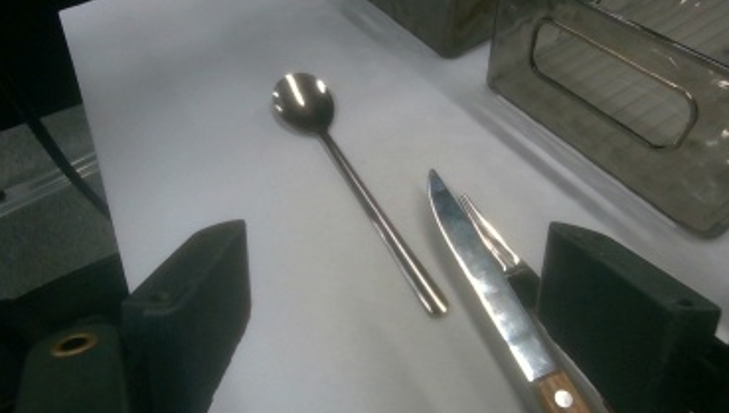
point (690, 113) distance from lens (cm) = 17.0
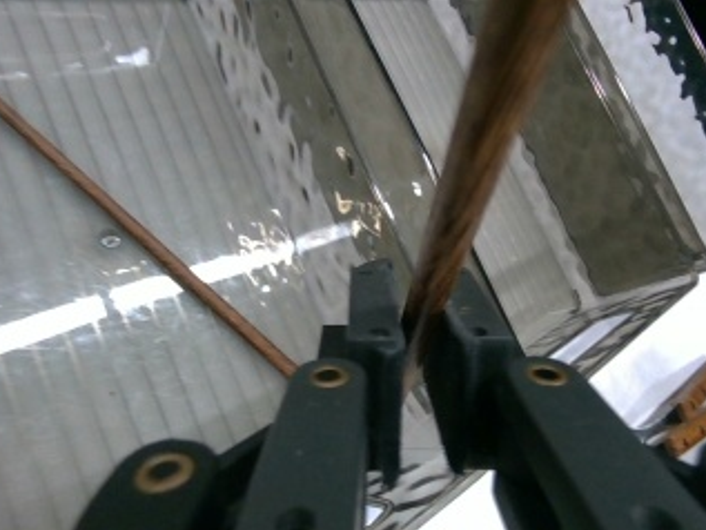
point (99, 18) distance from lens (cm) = 22.5
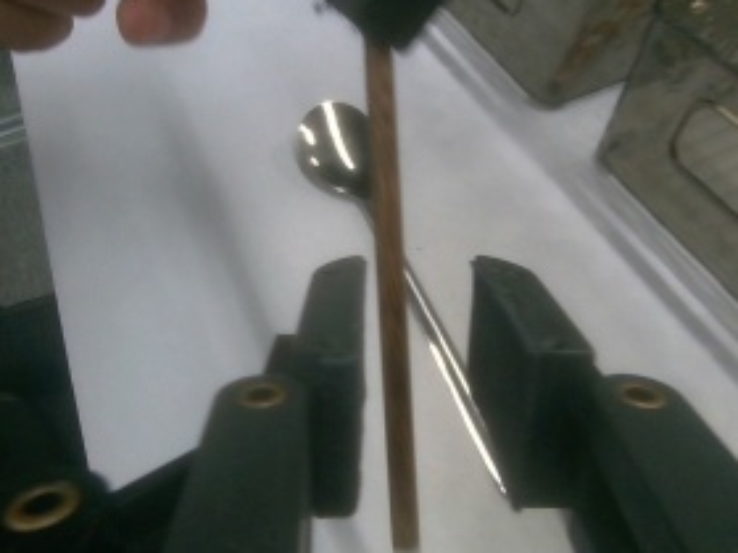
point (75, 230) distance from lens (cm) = 24.4
